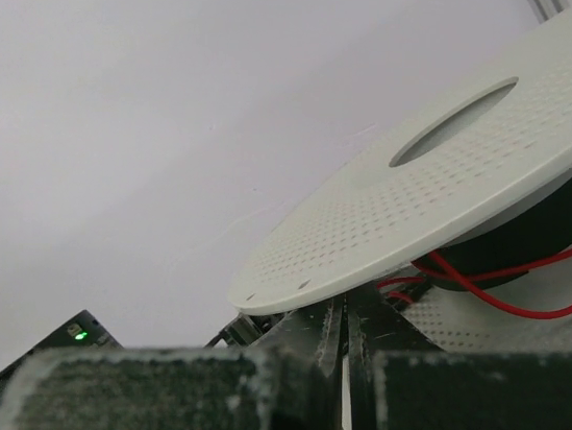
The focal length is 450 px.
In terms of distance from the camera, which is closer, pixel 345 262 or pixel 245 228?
pixel 345 262

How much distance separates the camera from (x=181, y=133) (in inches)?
23.48

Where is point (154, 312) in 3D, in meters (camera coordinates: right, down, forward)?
(-0.168, 0.127, 0.611)

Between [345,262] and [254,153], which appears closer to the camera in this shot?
[345,262]

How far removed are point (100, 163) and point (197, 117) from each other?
0.131m

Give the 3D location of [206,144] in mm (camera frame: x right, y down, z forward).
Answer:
(-99, -91, 600)

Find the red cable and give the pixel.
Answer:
(548, 307)

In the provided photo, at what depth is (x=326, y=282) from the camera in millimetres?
93

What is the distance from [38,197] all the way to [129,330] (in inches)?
7.80

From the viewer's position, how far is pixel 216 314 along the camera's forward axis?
2.022ft

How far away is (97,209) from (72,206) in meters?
0.029

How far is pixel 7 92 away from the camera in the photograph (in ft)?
1.898

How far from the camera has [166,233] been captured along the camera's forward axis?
60.4 cm

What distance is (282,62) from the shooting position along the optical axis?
0.598 m

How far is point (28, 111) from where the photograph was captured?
0.582 m

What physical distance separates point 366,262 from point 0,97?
24.50 inches

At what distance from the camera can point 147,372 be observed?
3.5 centimetres
